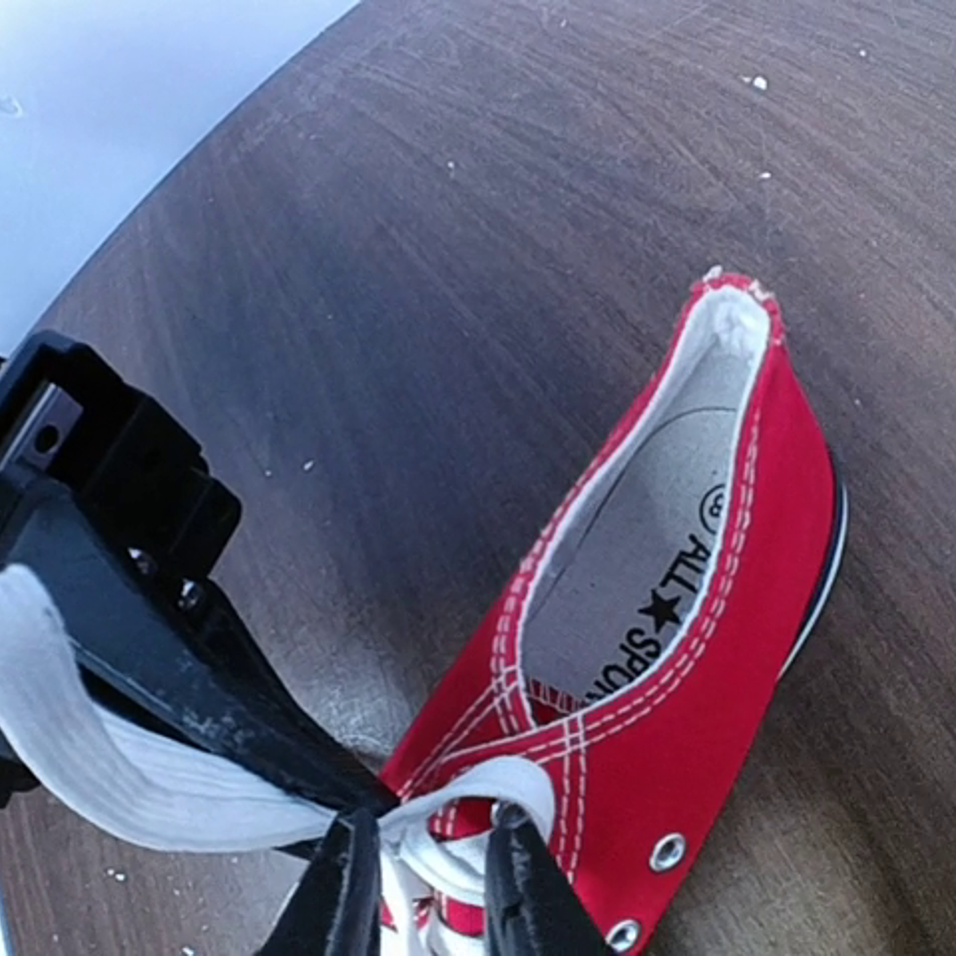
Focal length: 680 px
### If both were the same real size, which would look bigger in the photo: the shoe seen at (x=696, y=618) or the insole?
the shoe

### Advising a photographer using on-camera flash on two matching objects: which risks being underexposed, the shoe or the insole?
the insole

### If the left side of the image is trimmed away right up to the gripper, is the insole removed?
no

